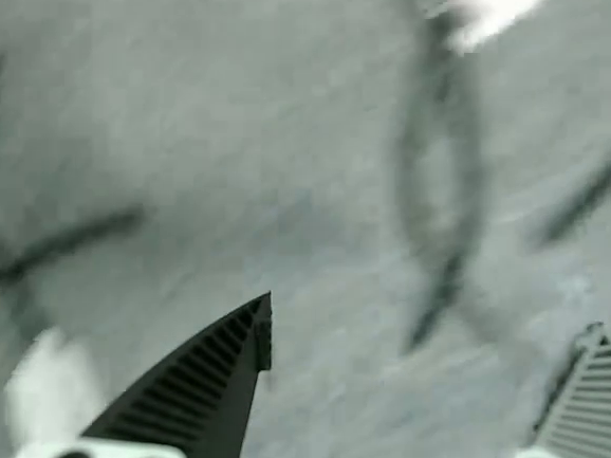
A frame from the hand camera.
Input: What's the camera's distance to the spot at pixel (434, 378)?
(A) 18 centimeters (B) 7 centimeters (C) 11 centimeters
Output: A
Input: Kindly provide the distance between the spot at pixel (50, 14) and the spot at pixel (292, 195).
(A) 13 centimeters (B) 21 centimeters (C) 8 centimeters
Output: A
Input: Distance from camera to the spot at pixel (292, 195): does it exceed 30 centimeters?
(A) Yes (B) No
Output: B
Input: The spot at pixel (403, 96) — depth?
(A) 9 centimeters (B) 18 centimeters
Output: B
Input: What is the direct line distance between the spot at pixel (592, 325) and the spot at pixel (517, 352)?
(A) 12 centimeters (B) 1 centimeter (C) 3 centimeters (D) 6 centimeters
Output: C
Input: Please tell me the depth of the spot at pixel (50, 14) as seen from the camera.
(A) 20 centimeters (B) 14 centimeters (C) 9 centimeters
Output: A
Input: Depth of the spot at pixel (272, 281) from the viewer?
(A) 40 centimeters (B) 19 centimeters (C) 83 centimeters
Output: B
